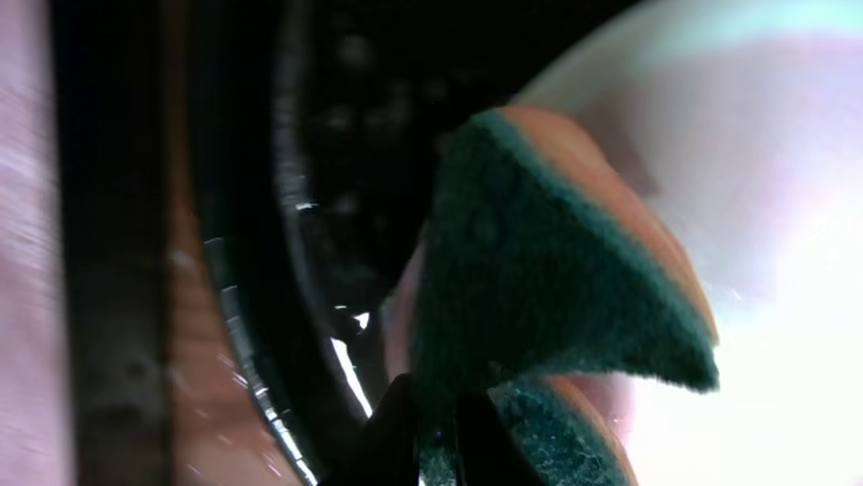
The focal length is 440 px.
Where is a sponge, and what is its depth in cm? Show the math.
Location: (561, 292)
Edges: (537, 109), (566, 372)
Apparent size = √((566 − 537)² + (372 − 109)²) = 265 px
Real size ≈ 6.3 cm
Distance = focal length × real size / apparent size = 440 × 6.3 / 265 = 10.5 cm
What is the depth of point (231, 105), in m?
0.107
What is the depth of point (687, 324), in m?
0.101
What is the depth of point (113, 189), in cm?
11.4
